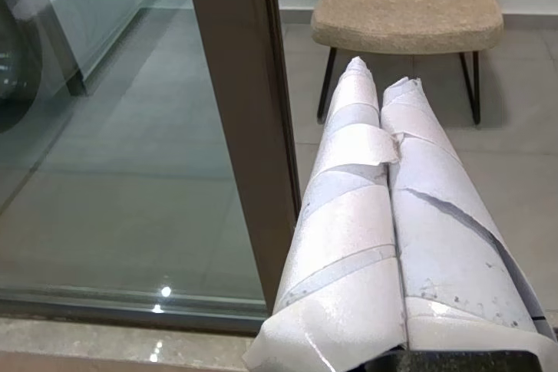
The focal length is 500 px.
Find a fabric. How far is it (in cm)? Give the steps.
Position in the image: (411, 11)
Edges: (315, 9), (500, 10)
Size in the image = sqrt((500 - 315)**2 + (10 - 9)**2) = 185 px
Real size ~ 63.5 cm
Distance = focal length * real size / size in the image = 500 * 63.5 / 185 = 171.6 cm
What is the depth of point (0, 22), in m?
0.71
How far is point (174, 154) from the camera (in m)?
0.86
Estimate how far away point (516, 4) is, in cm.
235.3
